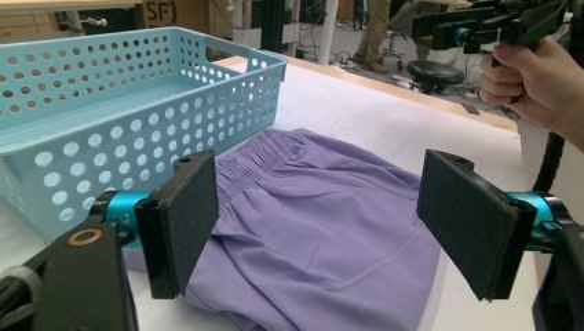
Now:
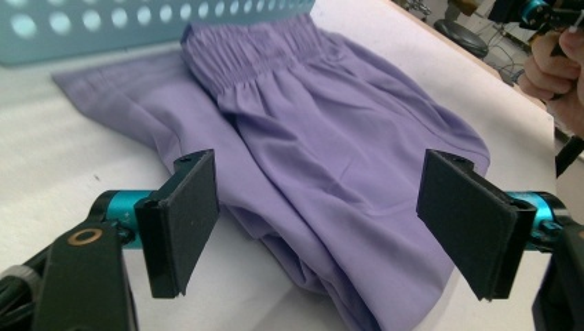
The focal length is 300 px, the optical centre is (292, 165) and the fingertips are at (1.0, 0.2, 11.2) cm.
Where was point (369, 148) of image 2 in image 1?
[336, 226]
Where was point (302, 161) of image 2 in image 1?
[271, 260]
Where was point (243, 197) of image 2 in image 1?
[228, 303]
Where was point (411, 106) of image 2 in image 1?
[369, 176]
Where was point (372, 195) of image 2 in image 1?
[338, 269]
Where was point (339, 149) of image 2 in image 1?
[306, 238]
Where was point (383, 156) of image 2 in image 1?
[348, 229]
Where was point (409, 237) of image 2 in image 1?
[371, 300]
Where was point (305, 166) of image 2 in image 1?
[274, 263]
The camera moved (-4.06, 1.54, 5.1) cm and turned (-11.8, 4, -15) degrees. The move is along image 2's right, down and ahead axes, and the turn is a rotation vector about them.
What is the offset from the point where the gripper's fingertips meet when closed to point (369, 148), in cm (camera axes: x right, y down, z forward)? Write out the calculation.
Same point in image 1: (336, 226)
Lens distortion: small
Without the rotation = (336, 226) rotated by (11.8, -4, 15) degrees = (305, 170)
Parallax in x = 305 - 369 = -64 px
Pixels from centre = 305 - 292 = 13 px
Depth = (focal length * move right - pixels from centre * move ahead) / parallax = (300 * (-4.06) - 13 * 5.1) / (-64) = (-1218 - 66.3) / (-64) = -1284.3 / (-64) = 20.1 cm
Right of the camera = (x - centre x) * depth / focal length = (369 - 292) * 20.1 / 300 = 5.2 cm
Down from the camera = (y - centre y) * depth / focal length = (148 - 165) * 20.1 / 300 = -1.1 cm
Offset = (right, down, depth) - fingertips = (5.2, -1.1, 20.1) - (1.0, 0.2, 11.2) = (4.2, -1.3, 8.9) cm
Between the fingers? no
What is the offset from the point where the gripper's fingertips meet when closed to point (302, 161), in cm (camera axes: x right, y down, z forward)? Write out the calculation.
Same point in image 1: (271, 260)
Lens distortion: small
Without the rotation = (271, 260) rotated by (11.8, -4, 15) degrees = (236, 186)
Parallax in x = 236 - 302 = -66 px
Pixels from centre = 236 - 292 = -56 px
Depth = (focal length * move right - pixels from centre * move ahead) / parallax = (300 * (-4.06) - (-56) * 5.1) / (-66) = (-1218 - (-285.6)) / (-66) = -932.4 / (-66) = 14.1 cm
Right of the camera = (x - centre x) * depth / focal length = (302 - 292) * 14.1 / 300 = 0.5 cm
Down from the camera = (y - centre y) * depth / focal length = (161 - 165) * 14.1 / 300 = -0.2 cm
Offset = (right, down, depth) - fingertips = (0.5, -0.2, 14.1) - (1.0, 0.2, 11.2) = (-0.5, -0.4, 2.9) cm
Between the fingers? no
